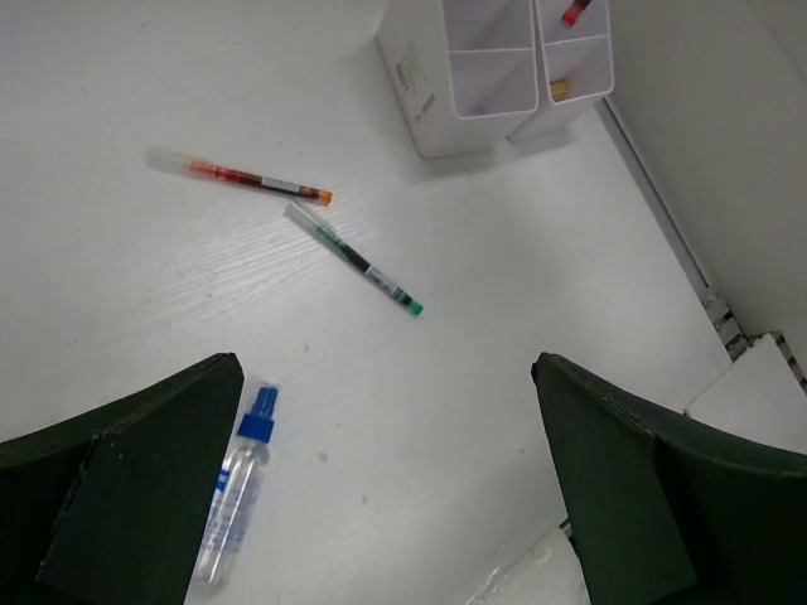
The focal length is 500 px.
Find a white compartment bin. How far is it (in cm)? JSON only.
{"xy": [458, 56], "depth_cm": 40.1}
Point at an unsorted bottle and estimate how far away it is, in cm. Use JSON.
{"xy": [240, 478], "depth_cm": 32.0}
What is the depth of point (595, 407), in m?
0.10
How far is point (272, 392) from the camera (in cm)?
34.8
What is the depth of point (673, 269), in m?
0.57
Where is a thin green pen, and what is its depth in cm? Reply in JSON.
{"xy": [309, 221], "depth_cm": 40.4}
